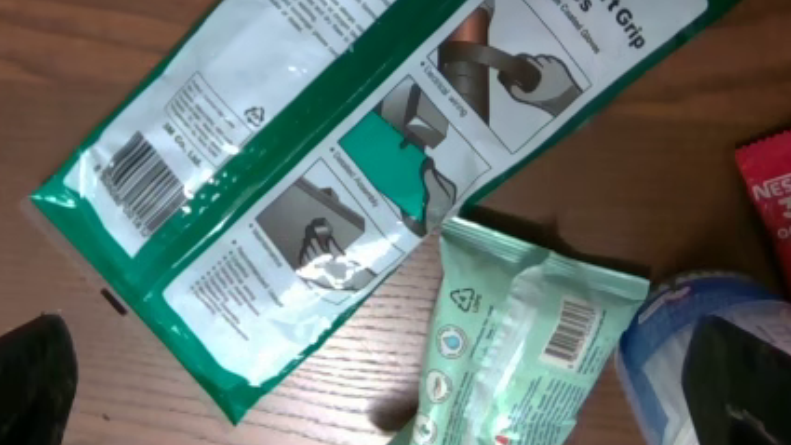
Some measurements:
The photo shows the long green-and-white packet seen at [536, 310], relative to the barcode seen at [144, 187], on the right.
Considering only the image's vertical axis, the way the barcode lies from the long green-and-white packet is up.
